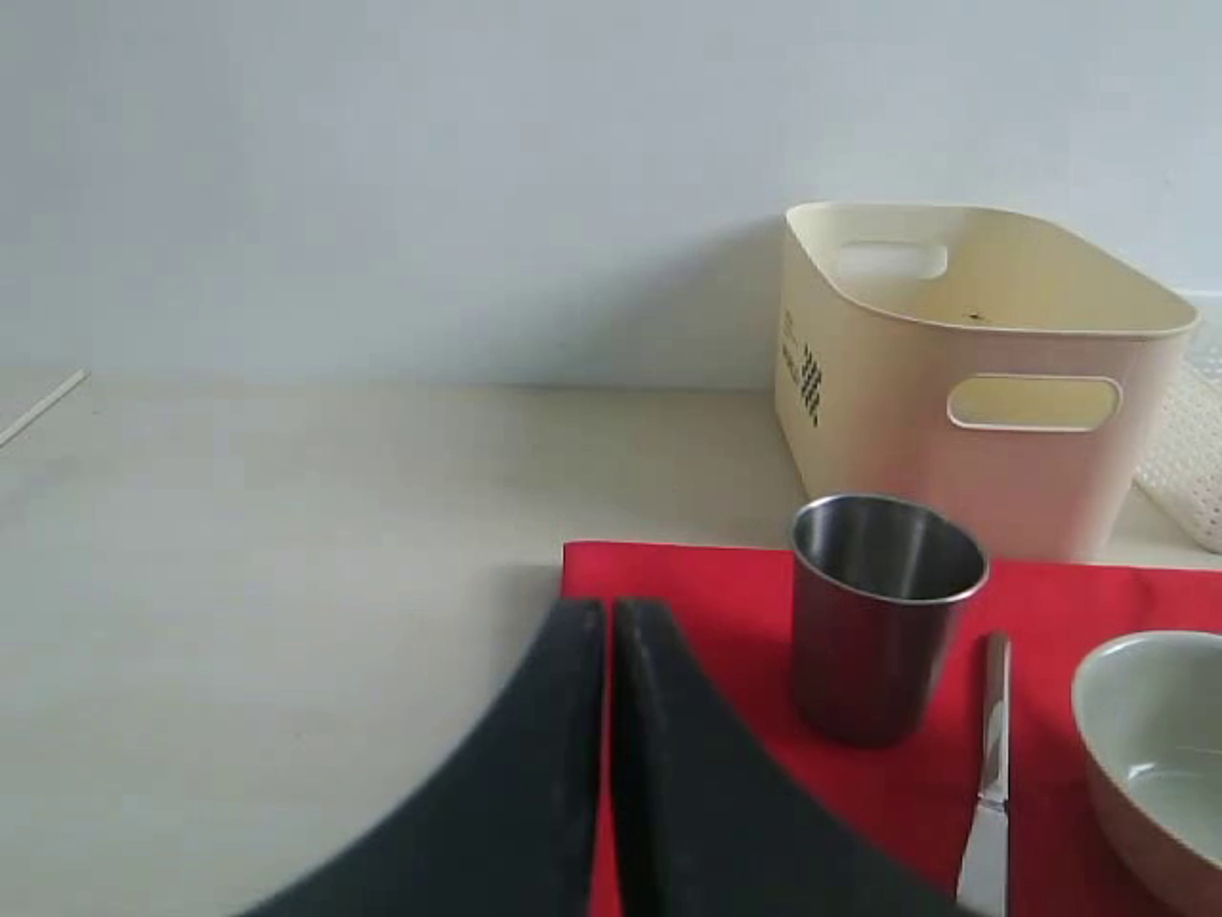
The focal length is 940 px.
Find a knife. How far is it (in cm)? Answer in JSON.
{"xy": [986, 858], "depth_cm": 33.2}
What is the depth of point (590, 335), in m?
0.696
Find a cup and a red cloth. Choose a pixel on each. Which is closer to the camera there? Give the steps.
Cup: at (888, 572), depth ≈ 42.0 cm
Red cloth: at (909, 793), depth ≈ 36.2 cm
Depths: 36.2 < 42.0
Closer: red cloth
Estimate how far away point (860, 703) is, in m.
0.370
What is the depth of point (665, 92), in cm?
61.8
